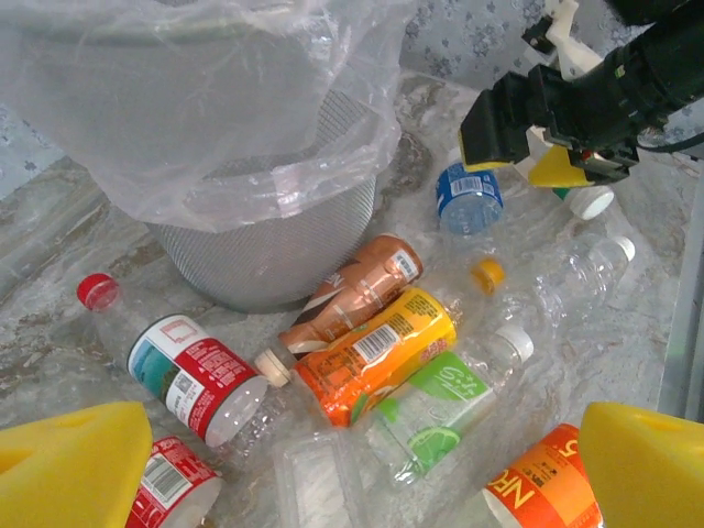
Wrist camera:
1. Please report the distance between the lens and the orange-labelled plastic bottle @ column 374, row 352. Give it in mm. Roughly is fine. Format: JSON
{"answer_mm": 324}
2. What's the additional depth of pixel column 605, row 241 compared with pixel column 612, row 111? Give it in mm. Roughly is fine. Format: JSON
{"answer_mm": 137}
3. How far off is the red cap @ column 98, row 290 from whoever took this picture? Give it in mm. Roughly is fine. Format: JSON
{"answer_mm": 382}
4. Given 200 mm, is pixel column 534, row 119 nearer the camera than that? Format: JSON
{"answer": false}
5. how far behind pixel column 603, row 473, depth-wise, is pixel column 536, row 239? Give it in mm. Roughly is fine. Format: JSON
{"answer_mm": 377}
